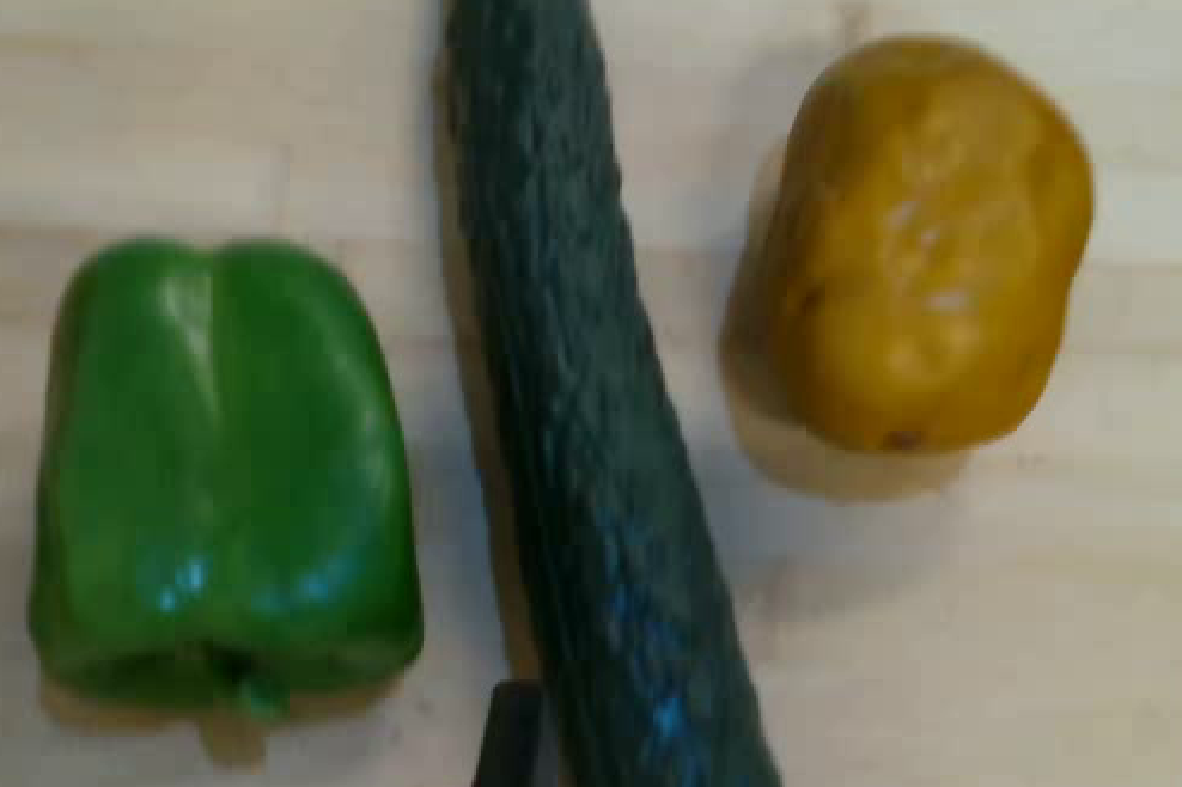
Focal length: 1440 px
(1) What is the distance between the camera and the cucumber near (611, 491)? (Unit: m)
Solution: approx. 0.263m
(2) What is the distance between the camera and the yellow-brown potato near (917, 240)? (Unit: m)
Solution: approx. 0.272m
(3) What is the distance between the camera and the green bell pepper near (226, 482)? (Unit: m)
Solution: approx. 0.236m
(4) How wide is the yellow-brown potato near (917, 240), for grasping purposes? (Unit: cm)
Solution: approx. 6.2cm
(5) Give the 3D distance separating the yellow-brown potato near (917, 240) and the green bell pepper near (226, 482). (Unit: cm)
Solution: approx. 13.4cm
